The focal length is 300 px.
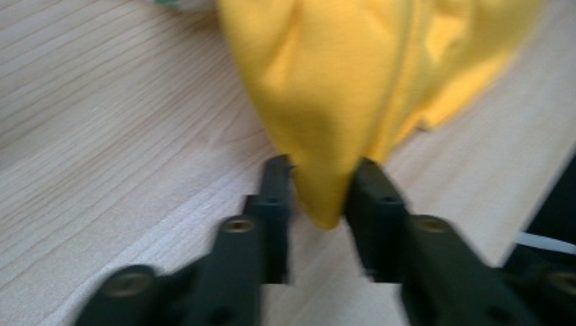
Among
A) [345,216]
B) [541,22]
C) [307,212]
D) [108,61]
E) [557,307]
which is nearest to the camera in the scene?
[557,307]

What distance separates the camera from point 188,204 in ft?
0.413

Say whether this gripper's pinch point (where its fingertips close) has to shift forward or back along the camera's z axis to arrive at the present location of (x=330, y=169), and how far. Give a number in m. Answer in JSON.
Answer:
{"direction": "back", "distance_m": 0.023}

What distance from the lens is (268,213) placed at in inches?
2.94

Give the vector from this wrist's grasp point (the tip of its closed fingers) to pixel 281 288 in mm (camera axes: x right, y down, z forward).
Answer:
(-12, 44, 7)

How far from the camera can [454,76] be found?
0.141 meters

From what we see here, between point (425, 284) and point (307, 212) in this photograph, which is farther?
point (307, 212)

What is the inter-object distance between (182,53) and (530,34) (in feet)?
0.708

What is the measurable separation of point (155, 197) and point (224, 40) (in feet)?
0.289

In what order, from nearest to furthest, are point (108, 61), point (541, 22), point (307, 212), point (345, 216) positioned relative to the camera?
point (345, 216) → point (307, 212) → point (108, 61) → point (541, 22)

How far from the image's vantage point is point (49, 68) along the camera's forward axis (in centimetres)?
13.6

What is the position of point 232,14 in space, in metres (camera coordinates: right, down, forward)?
(-0.016, -0.043, 0.085)

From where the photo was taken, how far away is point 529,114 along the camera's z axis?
168 millimetres

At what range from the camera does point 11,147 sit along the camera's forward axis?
123 millimetres

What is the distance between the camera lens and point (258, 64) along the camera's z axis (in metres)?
0.088

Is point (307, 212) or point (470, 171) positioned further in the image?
point (470, 171)

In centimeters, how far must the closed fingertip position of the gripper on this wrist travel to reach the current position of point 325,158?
2.4

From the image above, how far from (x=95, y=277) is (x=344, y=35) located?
12.3 centimetres

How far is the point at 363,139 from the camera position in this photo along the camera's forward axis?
0.288 feet

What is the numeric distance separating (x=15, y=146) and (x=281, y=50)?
0.122 metres

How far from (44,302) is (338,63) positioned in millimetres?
133

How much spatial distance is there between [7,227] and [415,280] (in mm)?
145

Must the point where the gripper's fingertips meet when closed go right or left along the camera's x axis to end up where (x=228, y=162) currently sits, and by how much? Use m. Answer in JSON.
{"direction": "left", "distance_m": 0.037}

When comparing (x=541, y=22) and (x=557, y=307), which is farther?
(x=541, y=22)

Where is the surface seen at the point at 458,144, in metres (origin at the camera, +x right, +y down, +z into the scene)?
(0.090, -0.010, 0.155)

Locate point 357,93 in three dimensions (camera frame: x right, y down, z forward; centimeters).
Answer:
(1.9, -2.0, 8.2)

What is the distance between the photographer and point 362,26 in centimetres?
7.9
